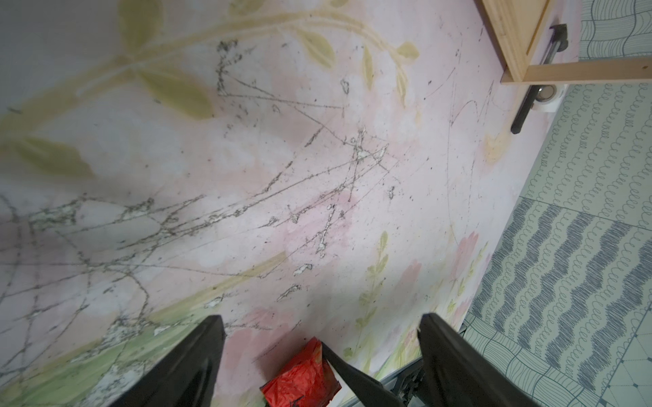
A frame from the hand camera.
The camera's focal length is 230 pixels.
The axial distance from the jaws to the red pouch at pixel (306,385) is 4.0 cm.
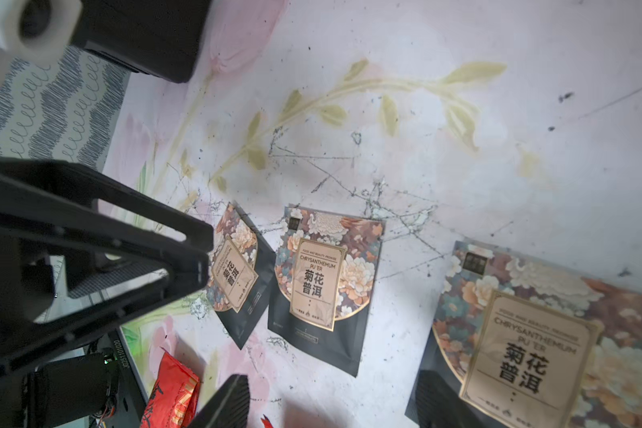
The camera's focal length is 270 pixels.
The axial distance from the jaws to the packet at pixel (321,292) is 8.2 cm.
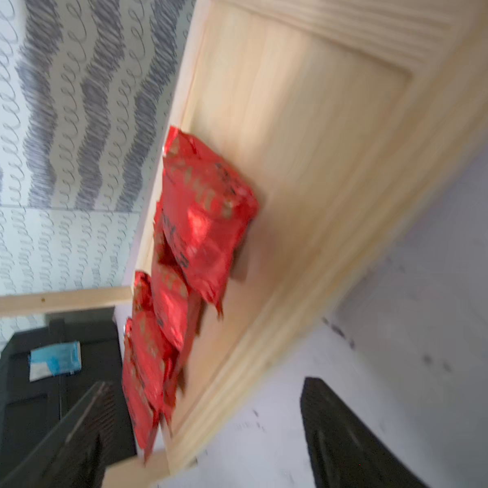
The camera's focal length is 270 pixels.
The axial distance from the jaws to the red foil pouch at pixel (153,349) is 6.5 cm.
